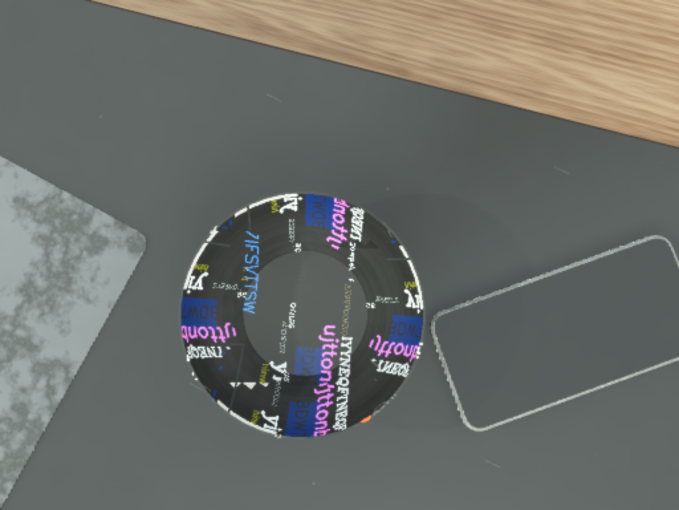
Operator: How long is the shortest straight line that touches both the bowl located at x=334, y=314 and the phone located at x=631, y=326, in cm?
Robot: 2.7
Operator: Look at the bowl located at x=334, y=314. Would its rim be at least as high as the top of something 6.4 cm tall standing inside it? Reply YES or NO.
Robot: NO.
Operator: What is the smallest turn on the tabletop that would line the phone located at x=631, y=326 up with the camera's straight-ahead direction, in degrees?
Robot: 71
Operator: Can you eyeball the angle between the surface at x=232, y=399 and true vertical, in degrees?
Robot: 30
